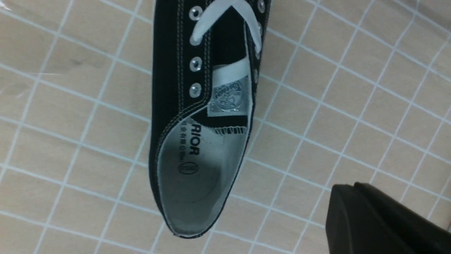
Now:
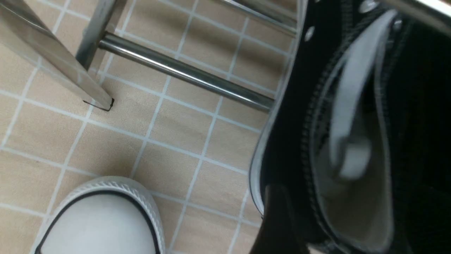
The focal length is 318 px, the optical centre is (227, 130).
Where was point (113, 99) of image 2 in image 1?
out of view
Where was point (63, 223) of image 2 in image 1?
out of view
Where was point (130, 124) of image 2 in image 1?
out of view
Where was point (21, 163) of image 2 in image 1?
out of view
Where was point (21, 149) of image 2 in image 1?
out of view
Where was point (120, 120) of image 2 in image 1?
out of view
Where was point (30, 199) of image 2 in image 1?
out of view
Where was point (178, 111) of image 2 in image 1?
out of view
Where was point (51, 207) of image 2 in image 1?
out of view
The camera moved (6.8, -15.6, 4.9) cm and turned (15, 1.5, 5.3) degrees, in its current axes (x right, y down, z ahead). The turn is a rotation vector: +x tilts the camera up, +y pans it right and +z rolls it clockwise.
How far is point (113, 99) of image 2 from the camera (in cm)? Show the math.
Same point in image 1: out of view, so can't triangulate
Estimated depth ~ 26.1 cm
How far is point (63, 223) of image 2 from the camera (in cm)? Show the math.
Same point in image 1: out of view, so can't triangulate
Estimated depth ~ 20.5 cm
